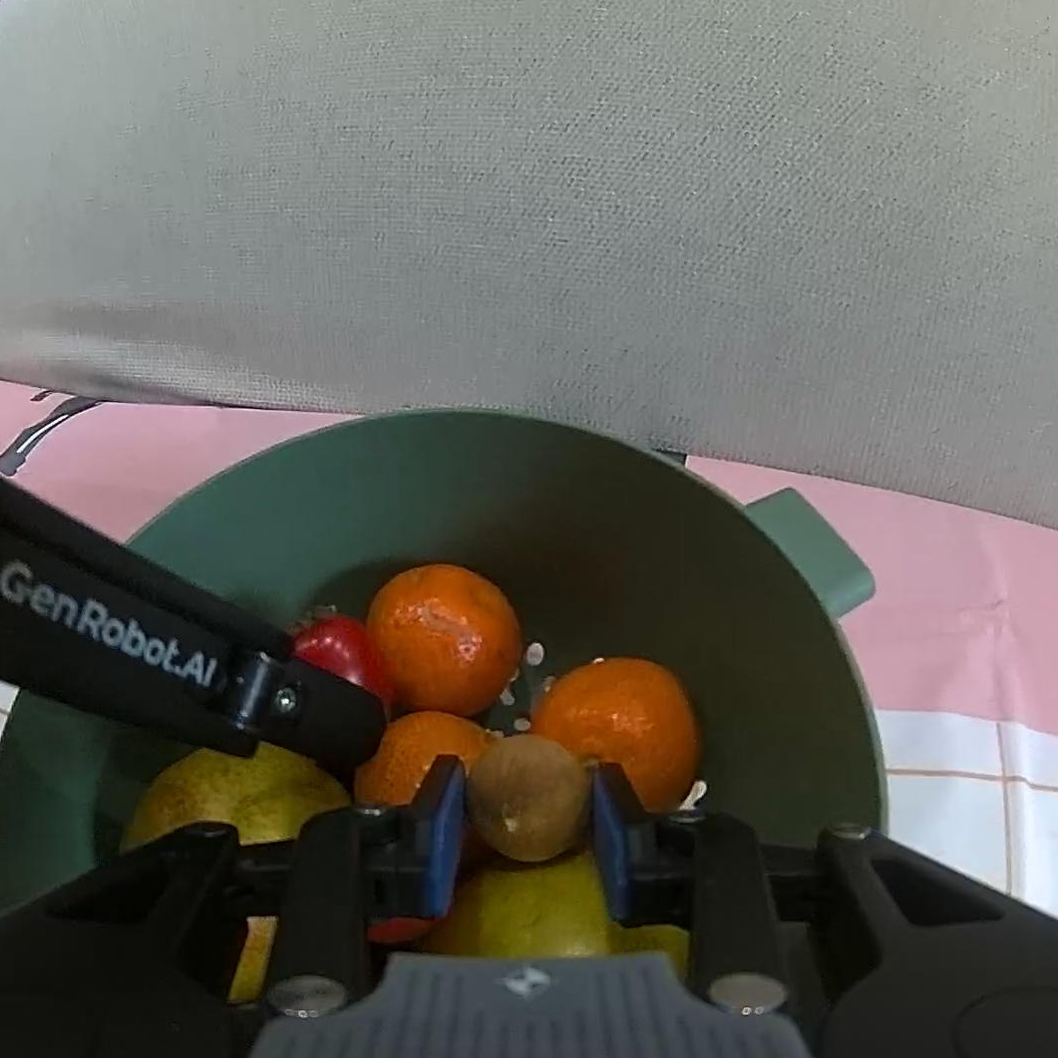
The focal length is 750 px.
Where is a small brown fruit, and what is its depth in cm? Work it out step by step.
Pixel: (527, 785)
Opposite edges: (518, 860), (535, 737)
Size in pixels = sqrt((535 - 518)^2 + (860 - 737)^2) = 124 px
Actual size: about 2.3 cm
Depth = focal length * actual size / size in pixels = 750 * 2.3 / 124 = 13.9 cm
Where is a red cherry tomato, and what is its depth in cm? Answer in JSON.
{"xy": [338, 645], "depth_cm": 17.8}
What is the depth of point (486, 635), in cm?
19.8
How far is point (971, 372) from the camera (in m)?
0.257
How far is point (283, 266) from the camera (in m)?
0.307
